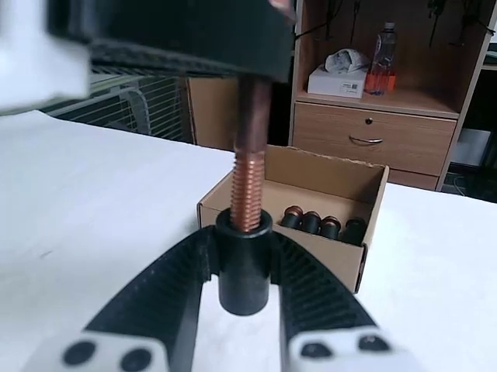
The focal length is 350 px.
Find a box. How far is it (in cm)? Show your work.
Location: (323, 81)
Edges: (309, 78), (364, 83)
Size in the image = sqrt((364 - 309)^2 + (83 - 78)^2) = 55 px
Physical size: about 18.7 cm
Distance from the camera = focal length * physical size / size in the image = 350 * 18.7 / 55 = 119.0 cm
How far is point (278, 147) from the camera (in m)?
0.431
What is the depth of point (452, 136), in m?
1.072
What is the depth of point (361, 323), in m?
0.085
